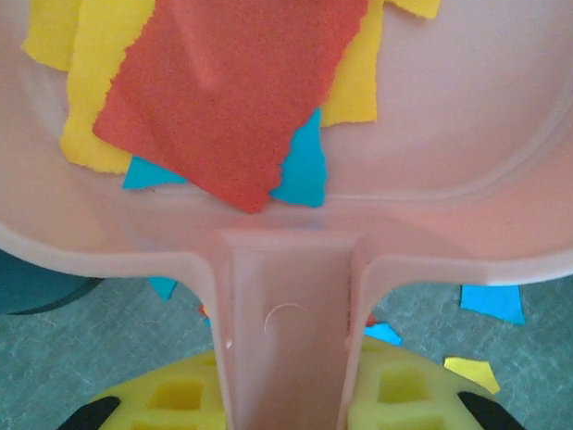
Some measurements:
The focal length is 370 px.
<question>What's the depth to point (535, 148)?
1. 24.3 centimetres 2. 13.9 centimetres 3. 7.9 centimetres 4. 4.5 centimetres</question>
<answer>3</answer>
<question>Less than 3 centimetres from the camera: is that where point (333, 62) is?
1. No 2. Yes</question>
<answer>1</answer>
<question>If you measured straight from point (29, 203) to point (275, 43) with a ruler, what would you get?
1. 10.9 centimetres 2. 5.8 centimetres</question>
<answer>2</answer>
